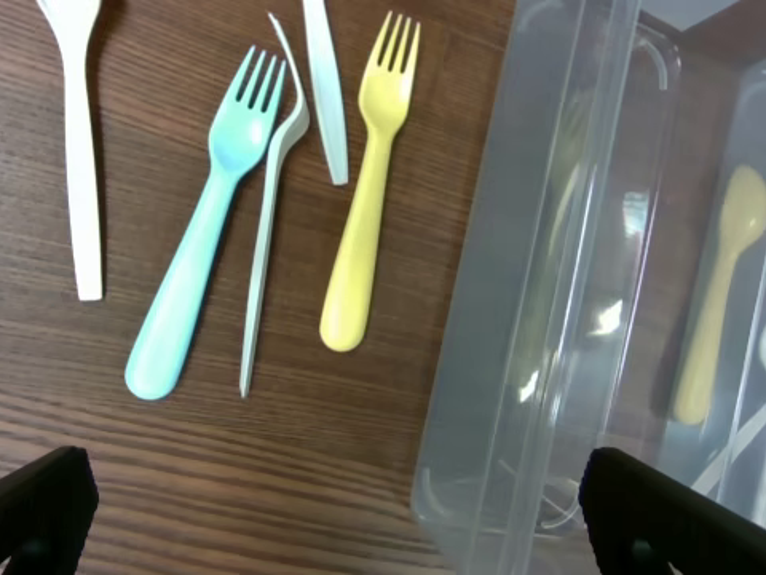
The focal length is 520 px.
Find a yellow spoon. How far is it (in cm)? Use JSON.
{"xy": [747, 197], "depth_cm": 30.8}
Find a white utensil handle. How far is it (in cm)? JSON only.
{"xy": [80, 162], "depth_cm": 21.5}
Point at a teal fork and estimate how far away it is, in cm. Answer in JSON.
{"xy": [243, 120], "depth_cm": 23.1}
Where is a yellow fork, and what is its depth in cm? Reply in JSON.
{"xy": [385, 90], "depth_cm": 24.9}
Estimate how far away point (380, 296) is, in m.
0.255
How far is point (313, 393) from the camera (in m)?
0.247
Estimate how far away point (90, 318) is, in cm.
22.0
